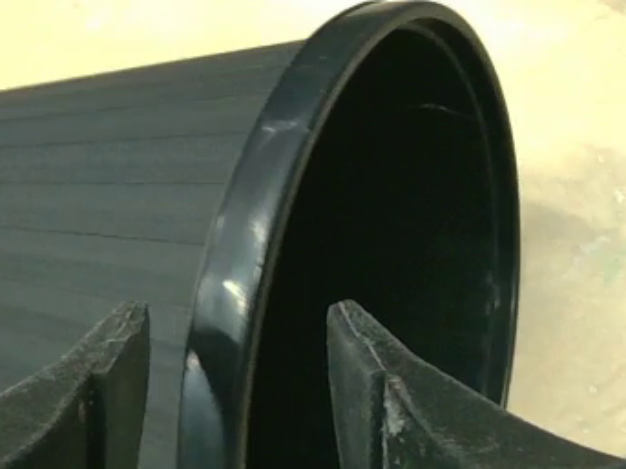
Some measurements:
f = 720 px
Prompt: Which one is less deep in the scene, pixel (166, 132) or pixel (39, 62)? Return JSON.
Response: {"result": "pixel (166, 132)"}

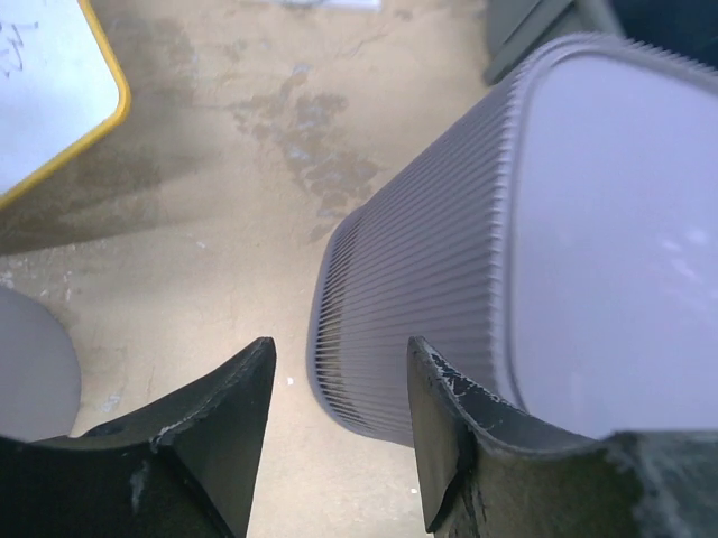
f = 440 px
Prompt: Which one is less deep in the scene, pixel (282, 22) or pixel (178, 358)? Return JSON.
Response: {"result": "pixel (178, 358)"}

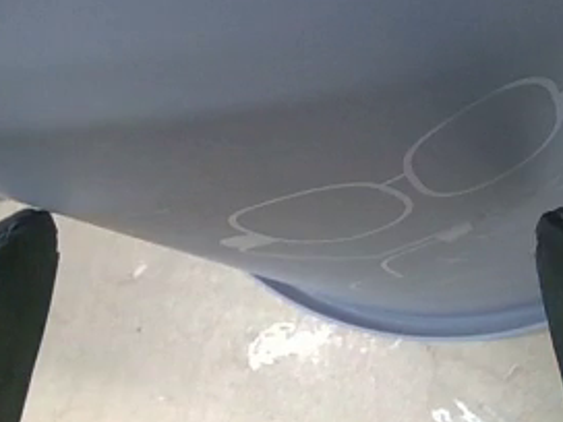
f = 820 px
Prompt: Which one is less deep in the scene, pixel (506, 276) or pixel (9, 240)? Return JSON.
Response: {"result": "pixel (9, 240)"}

